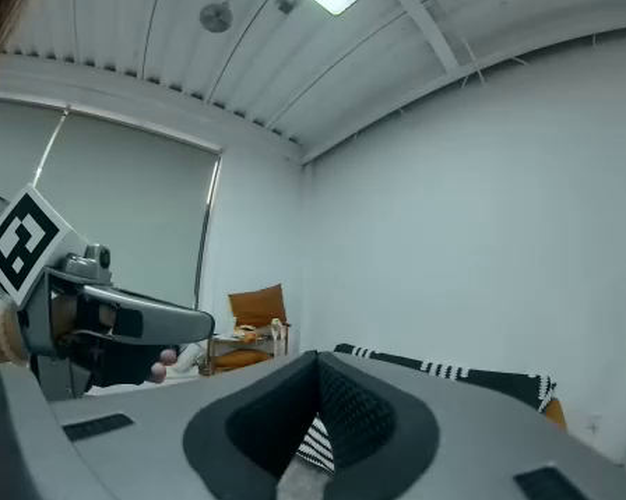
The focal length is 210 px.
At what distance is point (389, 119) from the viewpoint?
1835 millimetres

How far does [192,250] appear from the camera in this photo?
6.431 ft

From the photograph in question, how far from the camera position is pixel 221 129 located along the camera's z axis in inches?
79.50

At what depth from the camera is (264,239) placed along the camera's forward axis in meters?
2.23

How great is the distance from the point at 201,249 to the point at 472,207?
2.35 metres

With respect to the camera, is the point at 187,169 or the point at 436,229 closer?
the point at 436,229

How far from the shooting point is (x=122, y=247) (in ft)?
5.12

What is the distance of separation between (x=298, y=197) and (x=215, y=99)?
4.768 feet

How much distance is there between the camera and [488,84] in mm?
1099

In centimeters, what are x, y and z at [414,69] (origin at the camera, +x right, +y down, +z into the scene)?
(86.4, -155.0, 137.1)

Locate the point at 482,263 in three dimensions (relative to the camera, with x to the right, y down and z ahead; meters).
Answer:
(1.058, 0.088, 1.114)

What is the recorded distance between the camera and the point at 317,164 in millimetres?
2598

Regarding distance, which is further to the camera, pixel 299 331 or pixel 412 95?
pixel 299 331

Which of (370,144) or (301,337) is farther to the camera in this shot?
(301,337)

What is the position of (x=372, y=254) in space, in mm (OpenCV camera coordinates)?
(509, 43, 1780)

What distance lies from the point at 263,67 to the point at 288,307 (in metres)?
2.37

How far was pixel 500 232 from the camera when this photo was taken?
104.7 centimetres

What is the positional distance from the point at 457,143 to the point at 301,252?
1.89m

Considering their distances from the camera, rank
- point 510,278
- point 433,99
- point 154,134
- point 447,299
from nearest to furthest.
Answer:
point 510,278 < point 447,299 < point 433,99 < point 154,134

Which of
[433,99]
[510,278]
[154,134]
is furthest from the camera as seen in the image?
[154,134]

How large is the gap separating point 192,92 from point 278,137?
43.56 inches

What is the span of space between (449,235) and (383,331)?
2.883 ft

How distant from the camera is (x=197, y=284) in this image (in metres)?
1.95
